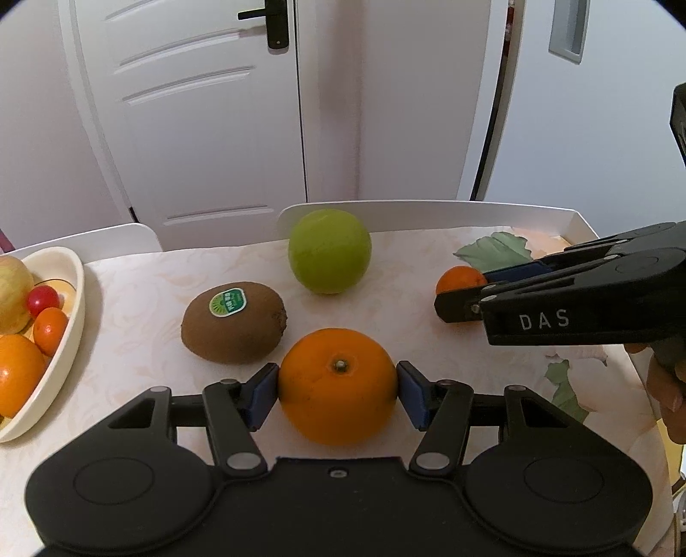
If the gripper traveled in a straight line from the camera to each object, which trip would be shorter, the green apple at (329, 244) or the orange at (337, 378)?
the orange
A laser rangefinder at the camera fires one pulse that strikes both the orange at (337, 378) and the green apple. Does the reflection off the orange at (337, 378) come back earlier?
yes
